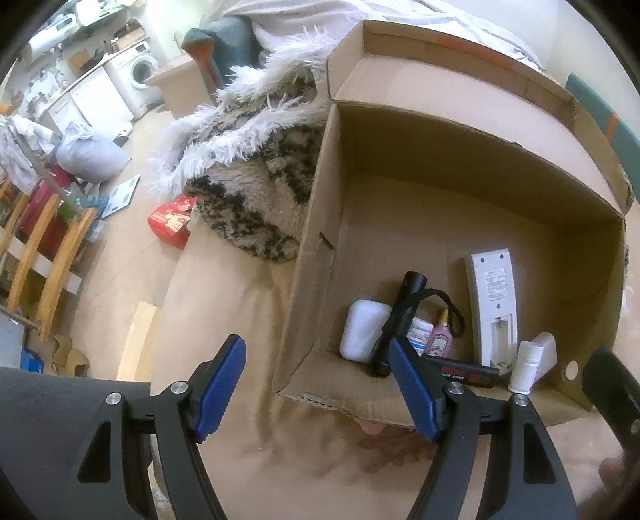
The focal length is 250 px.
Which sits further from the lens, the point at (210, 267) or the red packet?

red packet

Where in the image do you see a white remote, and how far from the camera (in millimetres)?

(494, 304), 178 mm

